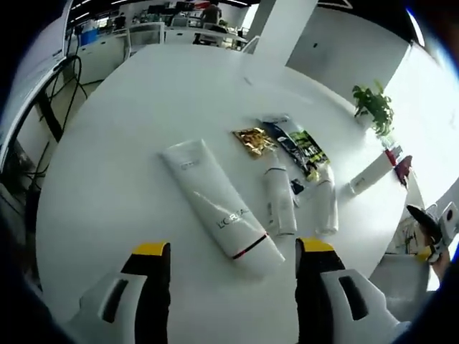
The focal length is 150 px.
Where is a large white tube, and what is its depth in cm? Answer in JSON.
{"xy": [228, 220], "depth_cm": 13.7}
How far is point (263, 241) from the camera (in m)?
0.130
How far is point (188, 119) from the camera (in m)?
0.239
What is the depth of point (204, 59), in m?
0.467
